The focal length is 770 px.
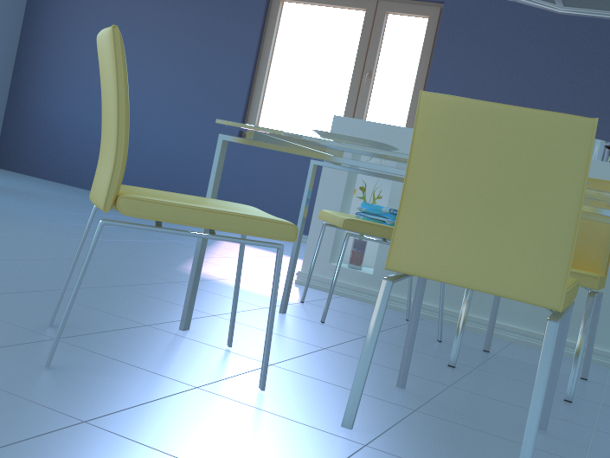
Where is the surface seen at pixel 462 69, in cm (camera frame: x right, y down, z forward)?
(114, -115, 550)

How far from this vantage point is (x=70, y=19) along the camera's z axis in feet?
22.9

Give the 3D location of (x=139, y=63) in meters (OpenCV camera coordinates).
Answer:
(-1.42, -1.43, 6.65)

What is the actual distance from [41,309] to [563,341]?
1336mm

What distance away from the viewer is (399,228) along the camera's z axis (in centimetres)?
157

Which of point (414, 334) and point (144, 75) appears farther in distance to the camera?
point (144, 75)

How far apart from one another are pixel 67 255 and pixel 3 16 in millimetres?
4798

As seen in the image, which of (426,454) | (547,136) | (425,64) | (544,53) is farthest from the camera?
(425,64)

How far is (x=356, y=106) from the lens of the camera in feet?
19.3

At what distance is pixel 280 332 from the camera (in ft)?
7.88

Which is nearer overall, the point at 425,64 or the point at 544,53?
the point at 544,53

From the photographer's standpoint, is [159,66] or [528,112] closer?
[528,112]

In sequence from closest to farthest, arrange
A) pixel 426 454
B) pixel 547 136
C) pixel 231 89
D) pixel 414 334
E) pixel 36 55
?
1. pixel 547 136
2. pixel 426 454
3. pixel 414 334
4. pixel 231 89
5. pixel 36 55

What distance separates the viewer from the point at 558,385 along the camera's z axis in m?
2.45

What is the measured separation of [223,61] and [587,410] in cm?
478

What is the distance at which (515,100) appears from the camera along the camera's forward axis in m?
5.34

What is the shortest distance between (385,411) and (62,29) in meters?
6.18

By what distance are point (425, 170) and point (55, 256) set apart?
6.11 ft

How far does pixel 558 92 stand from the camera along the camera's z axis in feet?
17.1

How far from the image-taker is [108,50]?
5.13 feet

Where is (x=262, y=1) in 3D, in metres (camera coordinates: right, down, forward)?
(-0.34, -1.84, 6.18)

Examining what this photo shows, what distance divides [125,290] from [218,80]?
4.02m

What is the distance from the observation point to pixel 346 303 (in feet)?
10.8
